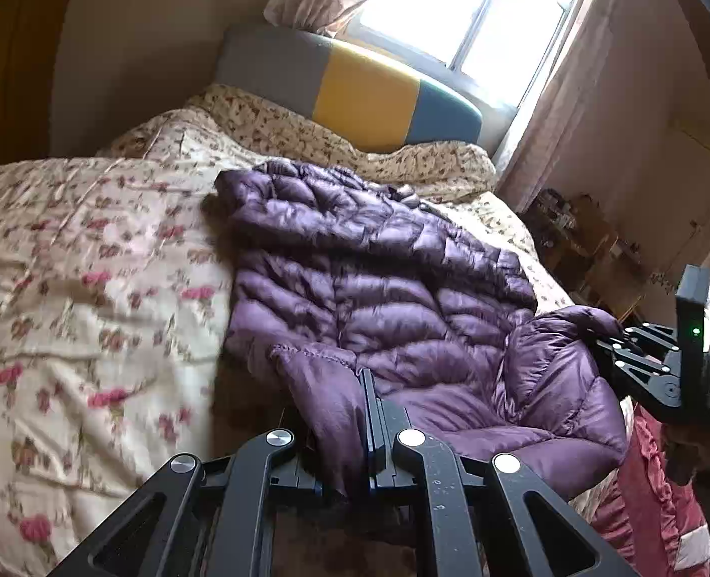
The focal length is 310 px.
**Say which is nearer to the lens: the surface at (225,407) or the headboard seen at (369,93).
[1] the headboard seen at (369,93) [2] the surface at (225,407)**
[2]

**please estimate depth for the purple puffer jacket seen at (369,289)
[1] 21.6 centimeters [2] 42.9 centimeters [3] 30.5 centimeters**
[3]

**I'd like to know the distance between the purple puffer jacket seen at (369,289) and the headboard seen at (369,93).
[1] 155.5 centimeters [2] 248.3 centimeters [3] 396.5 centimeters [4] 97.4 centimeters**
[4]

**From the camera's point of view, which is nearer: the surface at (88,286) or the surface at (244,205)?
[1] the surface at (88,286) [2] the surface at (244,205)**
[1]

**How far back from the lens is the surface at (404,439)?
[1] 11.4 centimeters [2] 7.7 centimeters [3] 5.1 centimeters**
[2]

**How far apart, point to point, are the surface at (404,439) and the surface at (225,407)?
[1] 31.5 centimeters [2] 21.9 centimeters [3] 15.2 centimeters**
[3]

